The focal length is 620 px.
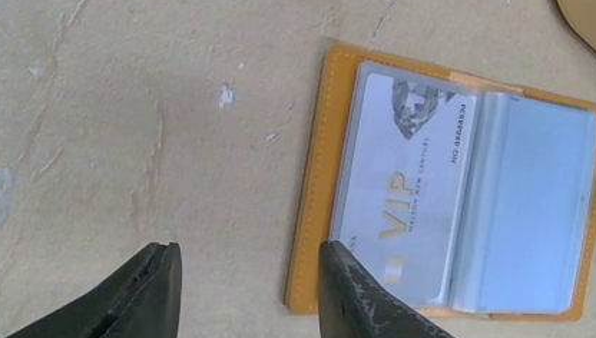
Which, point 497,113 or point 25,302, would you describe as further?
point 497,113

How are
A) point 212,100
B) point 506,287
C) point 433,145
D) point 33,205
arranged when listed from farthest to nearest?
point 506,287 > point 433,145 > point 212,100 > point 33,205

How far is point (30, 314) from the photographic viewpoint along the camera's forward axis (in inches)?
7.87

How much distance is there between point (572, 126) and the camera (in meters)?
0.28

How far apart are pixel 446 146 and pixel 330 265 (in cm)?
14.2

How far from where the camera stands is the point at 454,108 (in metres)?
0.25

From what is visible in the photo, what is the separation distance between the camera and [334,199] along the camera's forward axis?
0.773 ft

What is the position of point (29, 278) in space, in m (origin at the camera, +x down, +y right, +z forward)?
(0.036, -0.088, 0.198)

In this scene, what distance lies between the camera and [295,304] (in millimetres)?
236

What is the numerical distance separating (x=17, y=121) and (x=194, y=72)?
60 mm

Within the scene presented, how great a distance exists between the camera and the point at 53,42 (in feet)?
0.64

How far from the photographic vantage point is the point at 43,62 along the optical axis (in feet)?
0.64

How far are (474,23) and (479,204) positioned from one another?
0.254ft

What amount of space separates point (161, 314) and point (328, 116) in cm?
12.9

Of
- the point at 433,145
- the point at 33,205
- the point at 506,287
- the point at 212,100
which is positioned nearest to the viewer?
the point at 33,205

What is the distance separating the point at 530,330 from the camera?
0.30m

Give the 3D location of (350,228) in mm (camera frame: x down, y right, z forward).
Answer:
(22, 20, 237)

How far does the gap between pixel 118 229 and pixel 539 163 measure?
0.595 ft

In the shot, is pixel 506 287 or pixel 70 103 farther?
pixel 506 287

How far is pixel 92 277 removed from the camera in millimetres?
207

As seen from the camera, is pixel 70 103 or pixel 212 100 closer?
pixel 70 103

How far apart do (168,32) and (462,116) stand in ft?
0.41

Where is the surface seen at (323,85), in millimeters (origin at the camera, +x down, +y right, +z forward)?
(-32, 9, 233)
